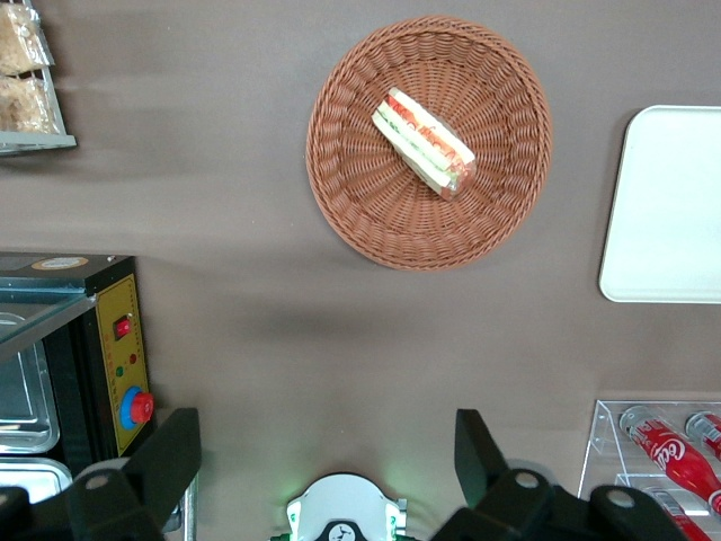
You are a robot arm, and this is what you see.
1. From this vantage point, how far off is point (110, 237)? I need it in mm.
604 mm.
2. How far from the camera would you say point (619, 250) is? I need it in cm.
61.2 cm.
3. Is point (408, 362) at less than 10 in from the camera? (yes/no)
No.
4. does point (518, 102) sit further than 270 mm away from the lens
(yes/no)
Yes.
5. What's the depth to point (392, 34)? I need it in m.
0.482 m.
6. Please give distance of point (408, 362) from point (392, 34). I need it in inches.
17.2 in.
